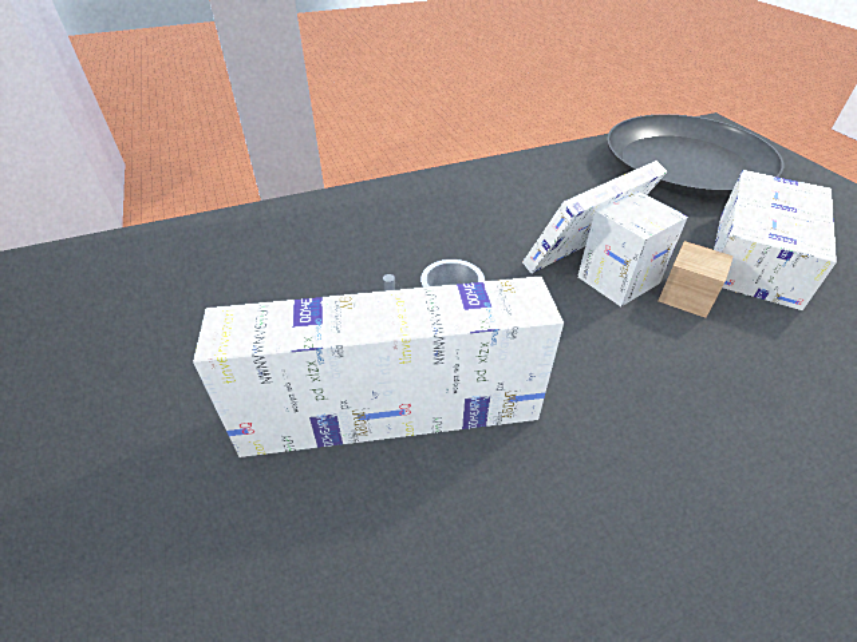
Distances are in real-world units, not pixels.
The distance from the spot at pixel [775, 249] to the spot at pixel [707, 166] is 25.9 cm.
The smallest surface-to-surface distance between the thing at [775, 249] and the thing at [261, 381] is 23.2 cm.
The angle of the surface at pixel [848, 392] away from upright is 90°.
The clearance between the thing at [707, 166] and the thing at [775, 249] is 0.9 cm.
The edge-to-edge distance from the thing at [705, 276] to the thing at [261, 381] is 17.0 cm.
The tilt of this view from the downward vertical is 46°.
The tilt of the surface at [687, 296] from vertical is 0°.
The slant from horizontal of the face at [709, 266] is 0°.
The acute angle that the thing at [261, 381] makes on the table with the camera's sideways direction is 8°.
